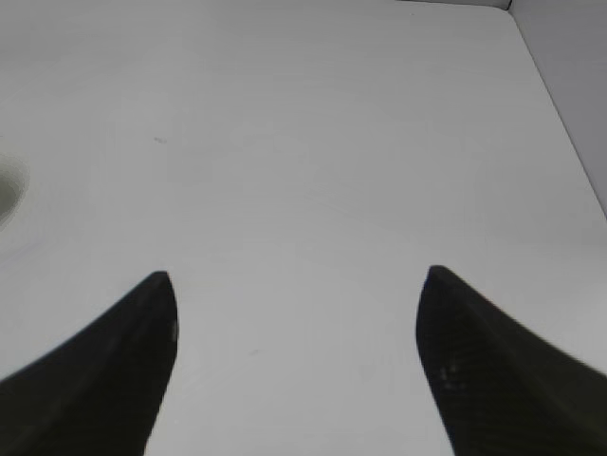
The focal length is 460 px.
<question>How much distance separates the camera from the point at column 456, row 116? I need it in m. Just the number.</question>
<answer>0.481</answer>
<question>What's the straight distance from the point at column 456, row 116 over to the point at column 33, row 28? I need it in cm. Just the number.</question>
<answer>47.7</answer>
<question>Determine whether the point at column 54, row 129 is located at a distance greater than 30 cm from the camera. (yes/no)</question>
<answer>Yes</answer>
